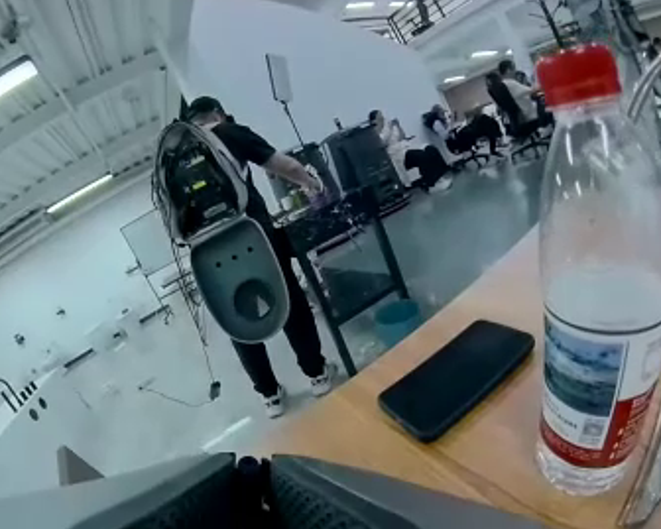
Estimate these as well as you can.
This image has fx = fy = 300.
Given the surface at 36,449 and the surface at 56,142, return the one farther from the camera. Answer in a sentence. When the surface at 36,449 and the surface at 56,142 are compared by camera distance, the farther is the surface at 56,142.
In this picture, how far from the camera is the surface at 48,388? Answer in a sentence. The z-distance from the camera to the surface at 48,388 is 1.9 meters.
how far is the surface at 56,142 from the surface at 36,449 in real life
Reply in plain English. Straight-line distance, the surface at 36,449 to the surface at 56,142: 3.4 meters.
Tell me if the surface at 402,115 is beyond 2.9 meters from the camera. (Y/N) Y
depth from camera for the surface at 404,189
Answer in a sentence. The depth of the surface at 404,189 is 3.6 meters.
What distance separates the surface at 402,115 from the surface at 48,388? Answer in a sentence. The straight-line distance between the surface at 402,115 and the surface at 48,388 is 5.2 meters.
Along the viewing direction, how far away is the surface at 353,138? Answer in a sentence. The surface at 353,138 sits 3.2 meters from the camera.
